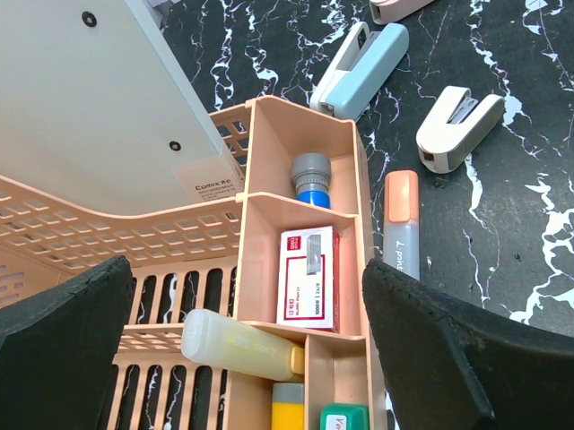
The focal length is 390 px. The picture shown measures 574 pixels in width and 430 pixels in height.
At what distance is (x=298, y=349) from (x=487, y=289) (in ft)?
0.41

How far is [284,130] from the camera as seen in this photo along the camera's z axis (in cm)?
30.5

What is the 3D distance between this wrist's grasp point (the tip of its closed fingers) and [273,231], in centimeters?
11.9

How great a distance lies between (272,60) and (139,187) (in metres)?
0.24

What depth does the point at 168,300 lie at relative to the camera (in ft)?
1.10

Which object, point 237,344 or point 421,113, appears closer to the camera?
point 237,344

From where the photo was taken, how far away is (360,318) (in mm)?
236

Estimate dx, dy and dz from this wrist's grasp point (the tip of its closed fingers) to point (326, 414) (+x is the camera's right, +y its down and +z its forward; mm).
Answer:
(35, 80, 44)

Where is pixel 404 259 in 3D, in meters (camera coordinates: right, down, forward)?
(0.078, 0.030, 0.265)

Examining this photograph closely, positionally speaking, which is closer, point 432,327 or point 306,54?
point 432,327

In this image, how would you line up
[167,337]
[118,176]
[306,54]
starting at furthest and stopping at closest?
[306,54]
[118,176]
[167,337]

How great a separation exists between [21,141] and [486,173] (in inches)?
12.90

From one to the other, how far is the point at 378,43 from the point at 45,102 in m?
0.27

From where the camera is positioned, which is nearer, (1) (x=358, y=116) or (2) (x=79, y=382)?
(2) (x=79, y=382)

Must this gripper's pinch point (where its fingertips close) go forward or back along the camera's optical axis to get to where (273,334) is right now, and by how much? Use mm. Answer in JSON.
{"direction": "forward", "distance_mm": 65}

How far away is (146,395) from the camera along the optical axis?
11.79 inches

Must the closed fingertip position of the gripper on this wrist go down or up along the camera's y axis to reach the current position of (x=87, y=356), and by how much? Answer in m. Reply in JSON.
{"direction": "down", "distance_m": 0.020}

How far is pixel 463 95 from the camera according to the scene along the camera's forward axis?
0.966 ft

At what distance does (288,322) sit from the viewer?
0.796 feet

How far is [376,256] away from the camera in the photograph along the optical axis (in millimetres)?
284

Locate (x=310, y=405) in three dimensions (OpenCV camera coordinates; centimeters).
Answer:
(1.2, 9.8, 20.0)

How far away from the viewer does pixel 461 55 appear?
339 mm

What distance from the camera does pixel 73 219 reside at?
10.77 inches

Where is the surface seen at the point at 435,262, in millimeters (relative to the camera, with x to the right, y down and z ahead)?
(99, 32, 270)

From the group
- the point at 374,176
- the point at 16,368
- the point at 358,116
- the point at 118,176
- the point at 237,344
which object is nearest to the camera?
the point at 16,368

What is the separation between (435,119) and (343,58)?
11.3 cm

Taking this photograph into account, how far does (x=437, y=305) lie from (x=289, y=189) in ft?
0.71
